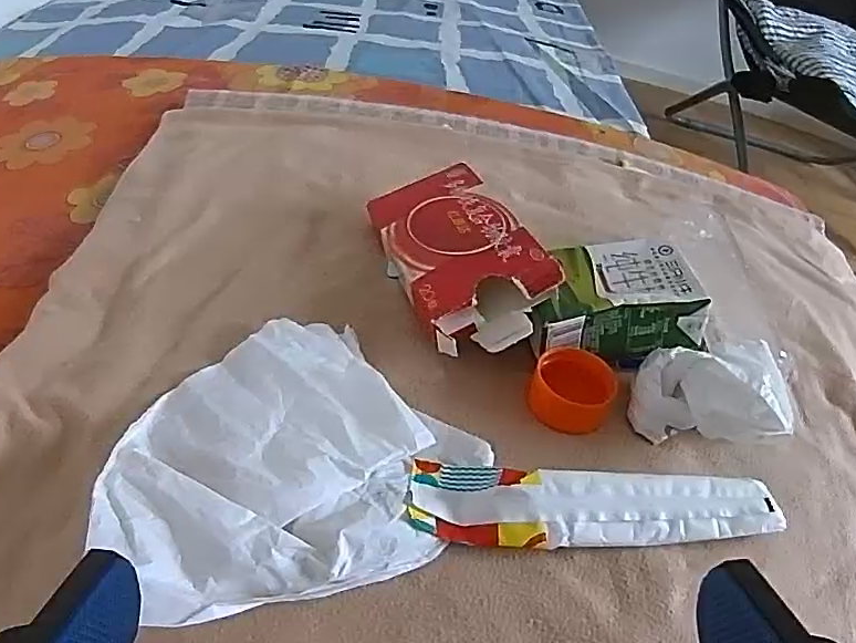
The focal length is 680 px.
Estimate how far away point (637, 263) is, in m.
0.40
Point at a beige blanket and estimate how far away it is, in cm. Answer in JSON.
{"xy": [233, 220], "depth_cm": 45.2}
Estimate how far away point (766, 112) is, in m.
1.84
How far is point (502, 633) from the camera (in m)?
0.28
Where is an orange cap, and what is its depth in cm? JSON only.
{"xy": [572, 385], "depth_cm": 37.7}
